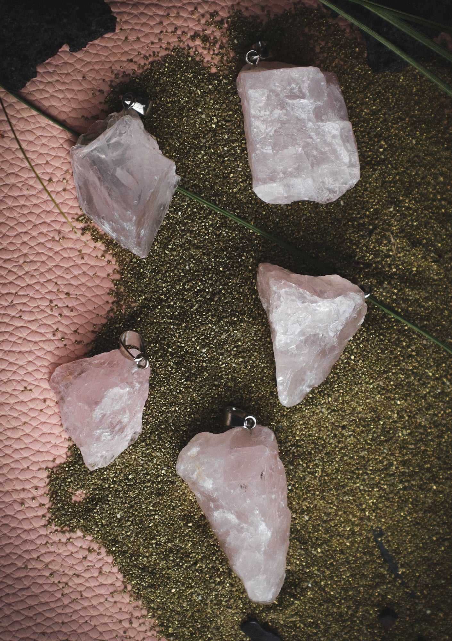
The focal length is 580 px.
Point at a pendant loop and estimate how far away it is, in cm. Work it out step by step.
Pixel: (133, 344)
Opposite edges: (123, 331), (145, 368)
Size in the image = √((145 - 123)² + (368 - 331)²) = 43 px
True size ≈ 1.1 cm
Distance from the camera = focal length · true size / size in the image = 580 · 1.1 / 43 = 14.8 cm
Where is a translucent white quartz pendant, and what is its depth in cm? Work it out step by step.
Pixel: (243, 502)
Opposite edges: (232, 408), (274, 598)
Size in the image = √((274 - 232)² + (598 - 408)²) = 195 px
True size ≈ 4.7 cm
Distance from the camera = focal length · true size / size in the image = 580 · 4.7 / 195 = 14.0 cm
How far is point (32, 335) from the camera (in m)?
0.144
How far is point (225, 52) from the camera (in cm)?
14.3
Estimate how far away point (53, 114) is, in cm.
14.0
